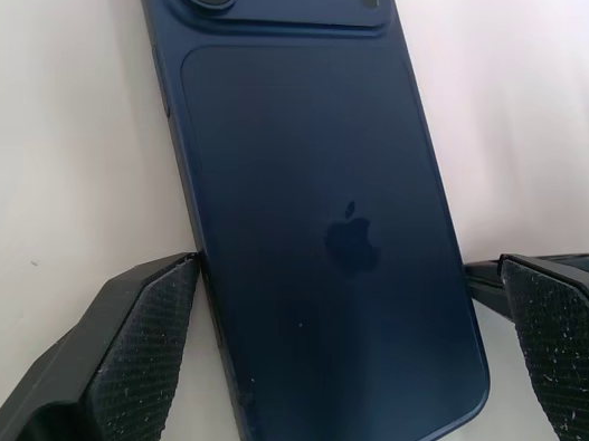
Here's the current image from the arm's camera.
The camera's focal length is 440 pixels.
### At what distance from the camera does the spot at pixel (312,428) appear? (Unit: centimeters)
About 9.5 cm

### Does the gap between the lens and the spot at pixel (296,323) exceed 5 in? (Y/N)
N

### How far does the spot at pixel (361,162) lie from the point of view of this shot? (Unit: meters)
About 0.115 m

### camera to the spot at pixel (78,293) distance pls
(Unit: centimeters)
About 9.1 cm

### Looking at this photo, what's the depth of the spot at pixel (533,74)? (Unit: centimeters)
About 17.8 cm

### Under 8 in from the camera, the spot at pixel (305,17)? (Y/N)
Y

